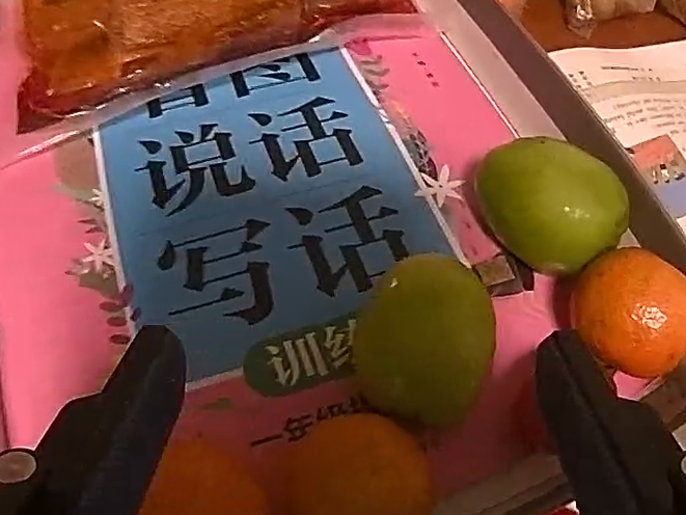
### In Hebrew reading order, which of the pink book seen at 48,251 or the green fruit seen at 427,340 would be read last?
the pink book

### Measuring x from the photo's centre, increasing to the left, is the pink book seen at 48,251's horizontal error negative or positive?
positive

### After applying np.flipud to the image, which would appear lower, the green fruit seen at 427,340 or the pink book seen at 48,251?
the pink book

